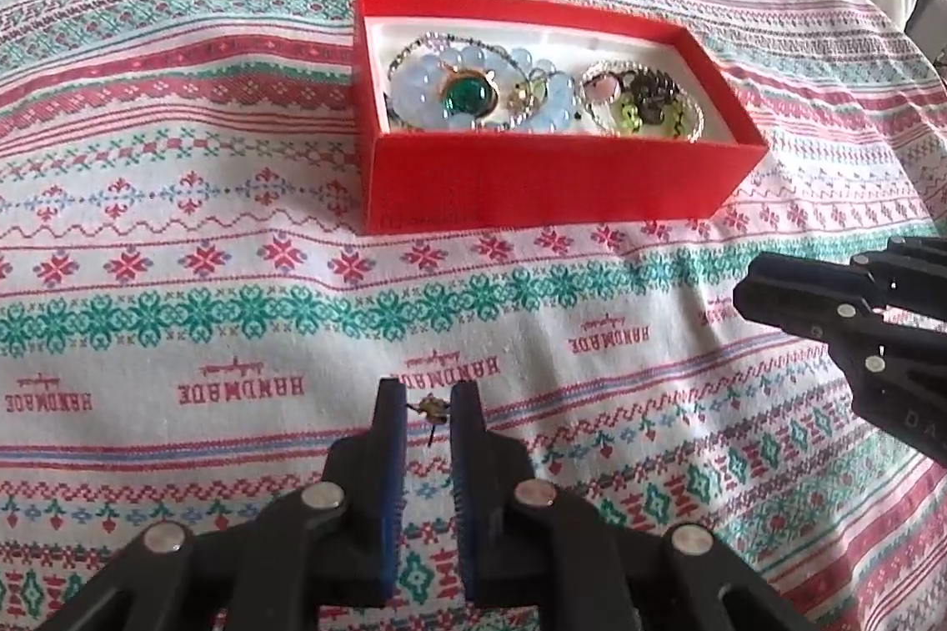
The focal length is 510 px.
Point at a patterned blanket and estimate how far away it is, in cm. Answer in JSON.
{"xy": [82, 287], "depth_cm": 14.6}
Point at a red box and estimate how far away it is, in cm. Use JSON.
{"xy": [426, 181], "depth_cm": 17.8}
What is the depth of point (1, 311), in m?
0.132
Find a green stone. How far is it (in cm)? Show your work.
Location: (468, 95)
Edge pixels: (443, 91), (497, 98)
Apparent size = √((497 - 443)² + (98 - 91)²) = 54 px
Real size ≈ 2.1 cm
Depth = focal length · real size / apparent size = 510 · 2.1 / 54 = 19.8 cm
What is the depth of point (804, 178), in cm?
26.7
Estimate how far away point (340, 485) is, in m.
0.083
